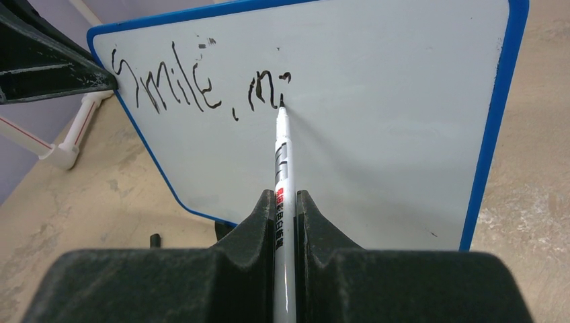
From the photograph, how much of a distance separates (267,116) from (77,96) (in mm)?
698

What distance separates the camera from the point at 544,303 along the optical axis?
21.3 centimetres

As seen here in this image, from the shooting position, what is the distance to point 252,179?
10.13 inches

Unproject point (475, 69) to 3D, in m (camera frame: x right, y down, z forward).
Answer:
(0.085, -0.044, 0.133)

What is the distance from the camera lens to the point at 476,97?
0.14 meters

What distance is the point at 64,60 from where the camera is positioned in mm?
236

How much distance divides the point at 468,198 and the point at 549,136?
6.92 inches

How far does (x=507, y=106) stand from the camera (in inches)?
11.98

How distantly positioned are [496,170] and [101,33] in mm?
364

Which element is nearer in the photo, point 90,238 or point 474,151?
point 474,151

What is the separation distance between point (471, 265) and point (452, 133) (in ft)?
0.46

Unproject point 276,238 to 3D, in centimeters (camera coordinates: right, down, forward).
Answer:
(-0.5, 2.7, 10.7)

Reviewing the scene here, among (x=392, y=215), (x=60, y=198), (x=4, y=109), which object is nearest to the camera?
(x=392, y=215)

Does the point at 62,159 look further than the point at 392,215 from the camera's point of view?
Yes

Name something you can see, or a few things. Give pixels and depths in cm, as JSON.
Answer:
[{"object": "marker", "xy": [282, 161], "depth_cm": 15.6}]

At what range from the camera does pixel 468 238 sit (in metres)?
0.19

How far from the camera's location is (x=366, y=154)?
7.51 inches

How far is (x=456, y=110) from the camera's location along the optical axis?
0.15 metres
